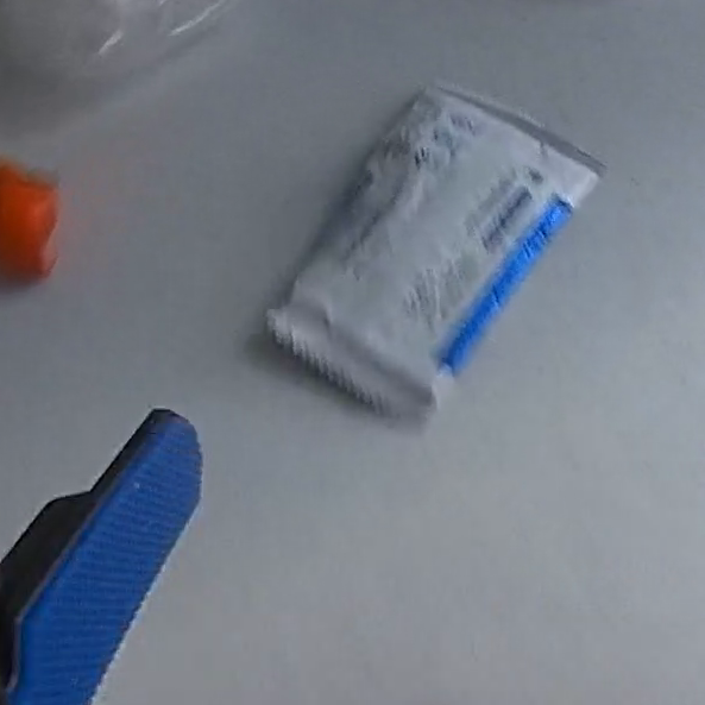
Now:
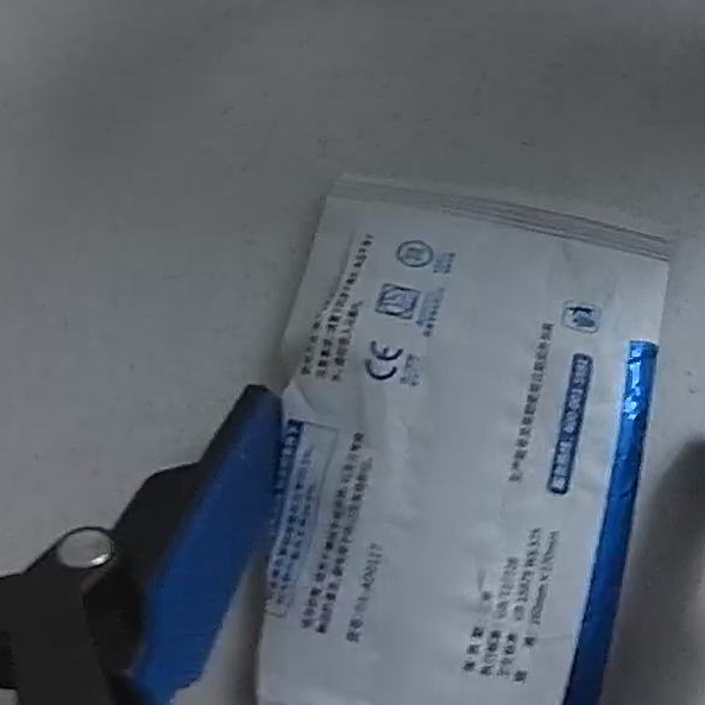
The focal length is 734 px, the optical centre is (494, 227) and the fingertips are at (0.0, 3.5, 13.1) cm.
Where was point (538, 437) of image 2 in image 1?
[488, 218]
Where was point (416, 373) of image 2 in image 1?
[438, 169]
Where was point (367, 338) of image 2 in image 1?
[421, 147]
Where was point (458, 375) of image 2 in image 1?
[460, 177]
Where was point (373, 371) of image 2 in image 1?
[417, 161]
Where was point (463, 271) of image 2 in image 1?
[481, 136]
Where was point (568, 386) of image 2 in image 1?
[514, 201]
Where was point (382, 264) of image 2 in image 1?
[441, 119]
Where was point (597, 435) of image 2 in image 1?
[516, 227]
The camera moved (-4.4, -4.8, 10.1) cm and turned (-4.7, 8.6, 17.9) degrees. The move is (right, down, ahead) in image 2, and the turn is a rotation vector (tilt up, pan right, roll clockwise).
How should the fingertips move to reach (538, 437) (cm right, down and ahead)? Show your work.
Match in image 1: (488, 218)
Lens distortion: small
Without the rotation = (488, 218) rotated by (4.7, -8.6, -17.9) degrees = (366, 178)
Parallax in y = 178 − 437 = -259 px
Pixels from centre = 178 − 227 = -49 px
Depth = (focal length × move down − pixels from centre × move ahead) ÷ parallax = (734 × (-4.8) − (-49) × 10.1) ÷ (-259) = (-3523.2 − (-494.9)) ÷ (-259) = -3028.3 ÷ (-259) = 11.7 cm
Right of the camera ≈ 0.7 cm
Down from the camera ≈ 3.5 cm
From the fingertips = (right, down, depth) − fingertips = (0.7, 3.5, 11.7) − (0.0, 3.5, 13.1) = (0.7, 0.0, -1.4) cm
Is that point where the fingertips would close? yes
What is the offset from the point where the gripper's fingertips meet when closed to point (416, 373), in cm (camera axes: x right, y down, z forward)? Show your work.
Match in image 1: (438, 169)
Lens distortion: small
Without the rotation = (438, 169) rotated by (4.7, -8.6, -17.9) degrees = (300, 145)
Parallax in y = 145 − 373 = -228 px
Pixels from centre = 145 − 227 = -82 px
Depth = (focal length × move down − pixels from centre × move ahead) ÷ parallax = (734 × (-4.8) − (-82) × 10.1) ÷ (-228) = (-3523.2 − (-828.2)) ÷ (-228) = -2695 ÷ (-228) = 11.8 cm
Right of the camera = (x − centre x) × depth ÷ focal length = (416 − 494) × 11.8 ÷ 734 = -1.3 cm
Down from the camera = (y − centre y) × depth ÷ focal length = (373 − 227) × 11.8 ÷ 734 = 2.3 cm
From the fingertips = (right, down, depth) − fingertips = (-1.3, 2.3, 11.8) − (0.0, 3.5, 13.1) = (-1.3, -1.2, -1.3) cm
Is that point where the fingertips would close? maybe
